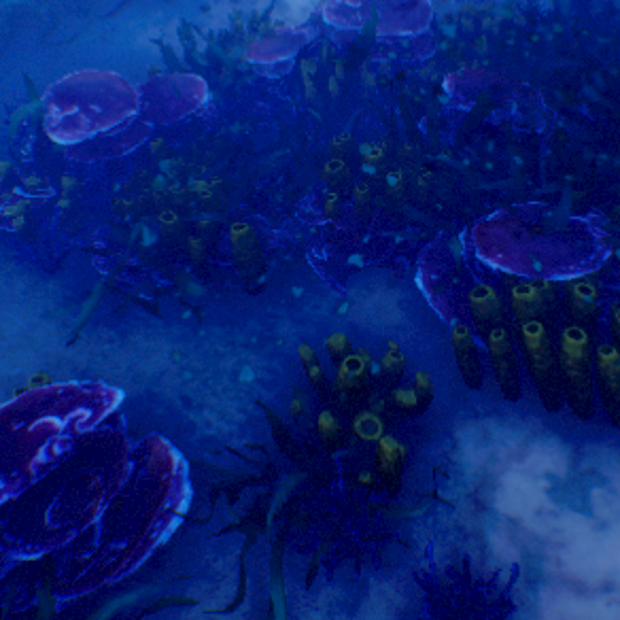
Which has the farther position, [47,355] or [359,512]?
[47,355]

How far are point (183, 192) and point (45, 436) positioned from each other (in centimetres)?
234

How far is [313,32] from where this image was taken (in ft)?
24.7

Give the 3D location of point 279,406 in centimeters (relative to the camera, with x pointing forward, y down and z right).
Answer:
(477, 62, -18)

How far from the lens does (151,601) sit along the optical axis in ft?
13.6

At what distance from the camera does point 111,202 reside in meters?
5.77

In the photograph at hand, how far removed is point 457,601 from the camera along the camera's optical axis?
377cm

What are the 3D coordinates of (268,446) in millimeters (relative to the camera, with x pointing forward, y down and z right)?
(4610, 853, -240)

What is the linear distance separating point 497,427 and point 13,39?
7.12 metres

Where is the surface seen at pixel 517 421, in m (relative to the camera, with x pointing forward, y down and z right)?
(4.39, 0.70, 1.35)

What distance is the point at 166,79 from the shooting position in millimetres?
6726

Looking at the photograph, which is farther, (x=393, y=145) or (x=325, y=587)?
(x=393, y=145)

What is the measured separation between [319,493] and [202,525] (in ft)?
2.32

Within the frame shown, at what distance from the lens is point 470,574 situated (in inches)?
155

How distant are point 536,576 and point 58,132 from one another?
506cm

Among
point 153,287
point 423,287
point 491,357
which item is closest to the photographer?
point 491,357

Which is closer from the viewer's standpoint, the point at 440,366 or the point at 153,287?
the point at 440,366

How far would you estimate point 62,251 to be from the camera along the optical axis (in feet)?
18.3

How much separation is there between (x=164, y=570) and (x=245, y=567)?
1.51 ft

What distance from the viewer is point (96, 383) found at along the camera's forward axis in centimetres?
433

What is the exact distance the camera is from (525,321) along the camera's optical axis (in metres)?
4.09

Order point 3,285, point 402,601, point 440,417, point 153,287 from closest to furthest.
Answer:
1. point 402,601
2. point 440,417
3. point 153,287
4. point 3,285

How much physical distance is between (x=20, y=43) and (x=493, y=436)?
7.03 m
